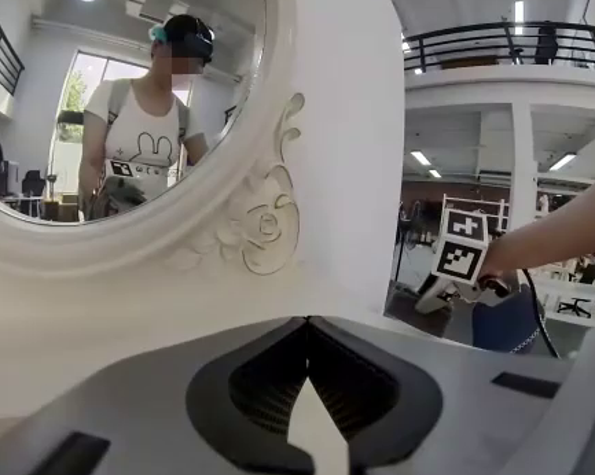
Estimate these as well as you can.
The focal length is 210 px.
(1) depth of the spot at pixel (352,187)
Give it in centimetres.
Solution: 50.7 centimetres
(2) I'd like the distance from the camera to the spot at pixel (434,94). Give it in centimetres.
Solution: 202.4 centimetres
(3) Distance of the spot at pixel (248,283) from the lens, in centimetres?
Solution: 32.0 centimetres
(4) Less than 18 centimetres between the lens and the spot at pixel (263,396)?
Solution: yes
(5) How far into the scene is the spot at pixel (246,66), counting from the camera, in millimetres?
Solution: 265 millimetres
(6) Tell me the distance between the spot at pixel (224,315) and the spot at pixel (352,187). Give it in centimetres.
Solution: 41.1 centimetres
